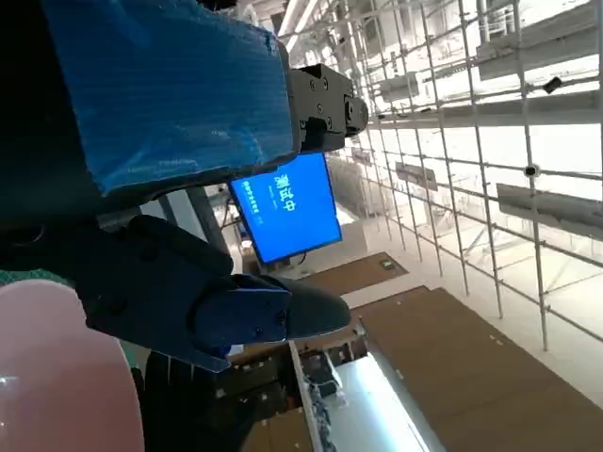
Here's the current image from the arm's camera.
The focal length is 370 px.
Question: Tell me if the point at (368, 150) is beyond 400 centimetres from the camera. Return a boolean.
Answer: true

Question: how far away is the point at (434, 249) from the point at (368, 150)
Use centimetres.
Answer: 168.4

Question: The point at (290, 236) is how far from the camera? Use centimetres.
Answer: 143.0

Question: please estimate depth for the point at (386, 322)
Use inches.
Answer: 126.9

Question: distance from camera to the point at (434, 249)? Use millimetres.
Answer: 4288

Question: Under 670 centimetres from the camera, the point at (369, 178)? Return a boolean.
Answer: true

